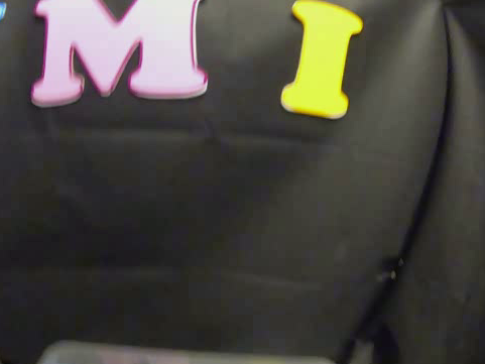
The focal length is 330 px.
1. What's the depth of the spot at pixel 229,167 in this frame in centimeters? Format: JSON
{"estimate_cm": 52.9}
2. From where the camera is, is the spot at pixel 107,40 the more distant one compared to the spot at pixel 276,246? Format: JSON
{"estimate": false}
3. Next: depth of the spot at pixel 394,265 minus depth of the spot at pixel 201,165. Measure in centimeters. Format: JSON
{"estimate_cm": 11.8}
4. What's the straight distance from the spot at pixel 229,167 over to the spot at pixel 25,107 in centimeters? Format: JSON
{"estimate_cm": 36.8}
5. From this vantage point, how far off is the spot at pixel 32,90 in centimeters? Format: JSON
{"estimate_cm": 43.9}
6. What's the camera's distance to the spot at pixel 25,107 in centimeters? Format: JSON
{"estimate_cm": 44.3}
